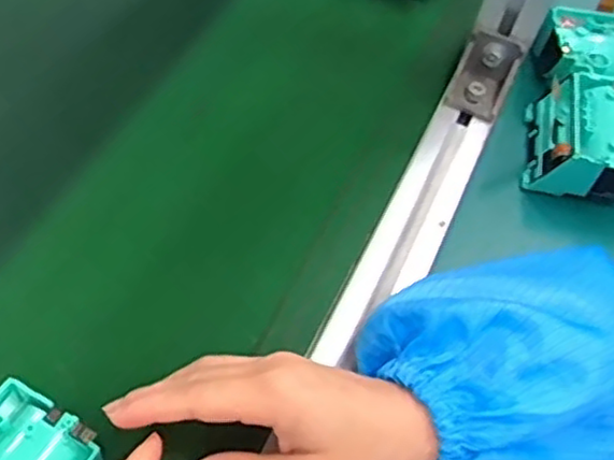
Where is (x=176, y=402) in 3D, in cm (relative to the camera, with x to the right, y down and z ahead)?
(-5.5, 7.3, 30.6)

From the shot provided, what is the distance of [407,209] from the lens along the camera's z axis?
0.449 m

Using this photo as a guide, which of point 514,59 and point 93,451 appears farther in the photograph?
point 514,59

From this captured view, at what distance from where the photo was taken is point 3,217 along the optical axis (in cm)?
70.6

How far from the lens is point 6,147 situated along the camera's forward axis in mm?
683

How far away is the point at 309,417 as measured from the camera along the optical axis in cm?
29.7

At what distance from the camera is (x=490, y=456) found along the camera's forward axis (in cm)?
31.8

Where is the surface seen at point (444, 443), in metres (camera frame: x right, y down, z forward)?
(0.058, 0.090, 0.314)

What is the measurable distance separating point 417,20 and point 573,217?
0.196m

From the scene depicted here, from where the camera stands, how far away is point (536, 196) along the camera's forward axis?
0.460m

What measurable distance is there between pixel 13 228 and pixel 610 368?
57.9cm

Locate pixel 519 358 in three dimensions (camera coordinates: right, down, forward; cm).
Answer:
(9.1, 5.5, 32.1)

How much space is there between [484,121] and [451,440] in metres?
0.247

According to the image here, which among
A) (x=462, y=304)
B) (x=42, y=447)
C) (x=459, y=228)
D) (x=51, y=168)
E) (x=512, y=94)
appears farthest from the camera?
(x=51, y=168)

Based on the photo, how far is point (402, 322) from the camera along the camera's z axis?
35.0 cm

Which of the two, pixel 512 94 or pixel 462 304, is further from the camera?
pixel 512 94

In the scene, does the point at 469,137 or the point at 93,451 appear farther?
the point at 469,137

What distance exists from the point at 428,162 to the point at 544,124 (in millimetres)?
78

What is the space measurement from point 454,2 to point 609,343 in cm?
33.9

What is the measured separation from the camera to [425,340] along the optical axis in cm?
33.5

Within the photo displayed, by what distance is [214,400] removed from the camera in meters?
0.302

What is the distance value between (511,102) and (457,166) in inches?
2.69

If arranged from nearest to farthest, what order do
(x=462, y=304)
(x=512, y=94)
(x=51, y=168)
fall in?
(x=462, y=304) → (x=512, y=94) → (x=51, y=168)
